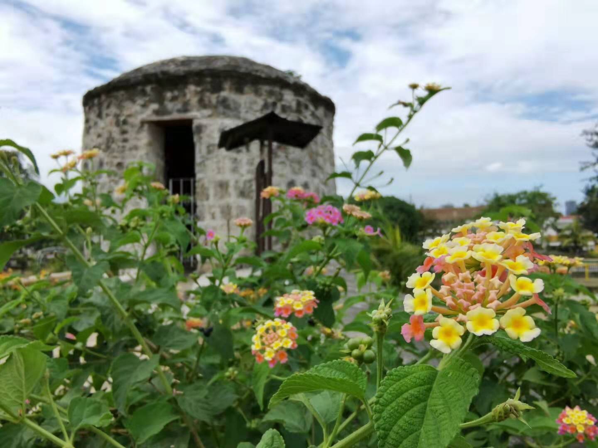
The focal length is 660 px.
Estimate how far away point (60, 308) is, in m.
0.640
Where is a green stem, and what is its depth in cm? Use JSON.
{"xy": [110, 295], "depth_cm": 61.7}
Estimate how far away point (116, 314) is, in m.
0.637
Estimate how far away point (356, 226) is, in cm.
69.0
